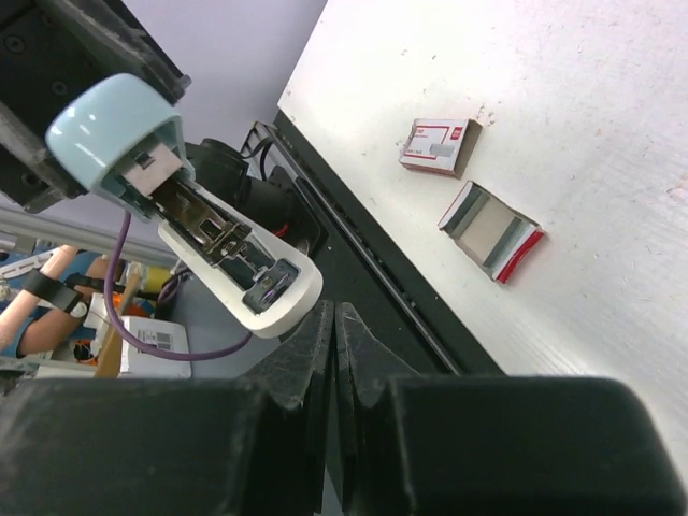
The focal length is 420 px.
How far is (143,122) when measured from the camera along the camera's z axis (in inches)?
3.78

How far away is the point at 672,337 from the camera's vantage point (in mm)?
178

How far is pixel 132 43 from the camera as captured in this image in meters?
0.106

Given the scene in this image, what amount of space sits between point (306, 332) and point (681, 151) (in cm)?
19.9

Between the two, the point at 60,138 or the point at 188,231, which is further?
the point at 188,231

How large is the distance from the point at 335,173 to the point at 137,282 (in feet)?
1.646

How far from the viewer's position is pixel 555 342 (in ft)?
0.715

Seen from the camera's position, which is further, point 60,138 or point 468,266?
point 468,266

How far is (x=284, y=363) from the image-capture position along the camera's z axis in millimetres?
88

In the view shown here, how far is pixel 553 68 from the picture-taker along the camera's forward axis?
265mm

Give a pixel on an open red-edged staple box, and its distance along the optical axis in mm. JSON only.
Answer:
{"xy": [491, 228], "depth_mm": 268}

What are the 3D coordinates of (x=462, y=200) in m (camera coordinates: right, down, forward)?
(0.080, -0.037, 0.281)

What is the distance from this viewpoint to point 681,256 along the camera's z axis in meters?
0.183

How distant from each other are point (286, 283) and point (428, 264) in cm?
19.4

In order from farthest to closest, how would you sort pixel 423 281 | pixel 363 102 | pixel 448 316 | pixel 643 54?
pixel 363 102 > pixel 423 281 > pixel 448 316 > pixel 643 54

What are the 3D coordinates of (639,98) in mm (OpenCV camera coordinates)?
(154, -82, 216)

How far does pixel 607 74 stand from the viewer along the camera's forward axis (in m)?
0.233

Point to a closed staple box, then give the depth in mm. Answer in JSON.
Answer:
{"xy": [441, 145], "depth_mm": 313}

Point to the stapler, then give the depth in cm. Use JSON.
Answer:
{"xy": [109, 129], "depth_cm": 9.3}

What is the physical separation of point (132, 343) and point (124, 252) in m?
0.432
